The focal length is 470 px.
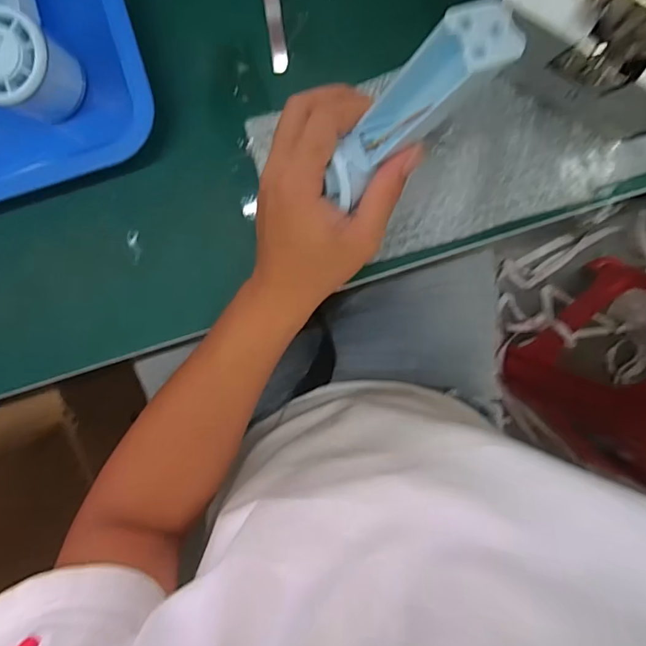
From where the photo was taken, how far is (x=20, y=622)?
0.258 m

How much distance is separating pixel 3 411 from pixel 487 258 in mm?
759

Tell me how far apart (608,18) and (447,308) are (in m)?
0.287

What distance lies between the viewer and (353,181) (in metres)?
0.271

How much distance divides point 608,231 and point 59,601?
1122 millimetres

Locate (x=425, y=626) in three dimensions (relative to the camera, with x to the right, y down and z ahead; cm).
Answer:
(4.3, 13.0, 21.9)

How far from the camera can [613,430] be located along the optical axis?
99.9cm

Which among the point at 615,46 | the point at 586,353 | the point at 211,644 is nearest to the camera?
the point at 211,644

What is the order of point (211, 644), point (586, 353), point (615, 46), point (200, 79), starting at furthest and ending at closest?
point (586, 353), point (200, 79), point (615, 46), point (211, 644)

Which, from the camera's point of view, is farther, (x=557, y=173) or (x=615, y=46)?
(x=557, y=173)

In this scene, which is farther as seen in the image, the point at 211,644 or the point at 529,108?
the point at 529,108

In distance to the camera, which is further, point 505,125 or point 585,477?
point 505,125

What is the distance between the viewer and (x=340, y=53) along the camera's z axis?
318mm

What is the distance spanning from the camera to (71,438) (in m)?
0.687

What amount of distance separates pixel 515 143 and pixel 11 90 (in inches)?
12.99

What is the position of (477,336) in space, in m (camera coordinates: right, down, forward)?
(0.161, 0.011, 0.519)

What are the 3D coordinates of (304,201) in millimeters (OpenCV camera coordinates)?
(-11, -71, 264)

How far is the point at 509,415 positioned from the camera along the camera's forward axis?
113.3 cm

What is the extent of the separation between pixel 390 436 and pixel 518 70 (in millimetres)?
269

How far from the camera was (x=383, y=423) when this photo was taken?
378 millimetres

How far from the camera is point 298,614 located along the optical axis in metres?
0.223

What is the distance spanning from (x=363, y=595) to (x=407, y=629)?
0.075ft

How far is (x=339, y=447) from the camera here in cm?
36.2
